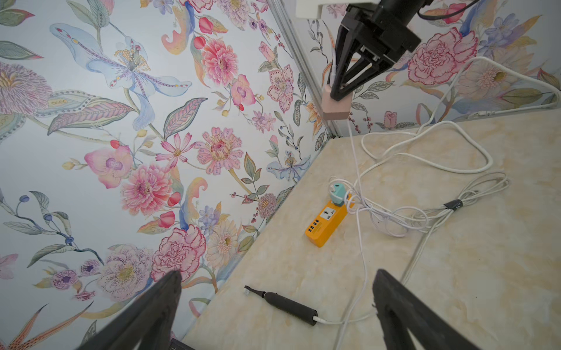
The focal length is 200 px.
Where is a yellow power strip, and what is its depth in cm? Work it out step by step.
Pixel: (320, 230)
Endpoints: (311, 241), (338, 206)
Size in the image = √((338 − 311)² + (241 − 206)²) = 44 px
Actual size ≈ 11.5 cm
Distance = focal length × actual size / size in the image = 200 × 11.5 / 44 = 52.3 cm
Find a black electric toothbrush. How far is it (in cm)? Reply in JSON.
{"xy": [299, 310], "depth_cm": 39.0}
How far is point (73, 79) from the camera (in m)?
0.419
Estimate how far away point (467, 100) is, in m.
0.575
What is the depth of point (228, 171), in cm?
63.3
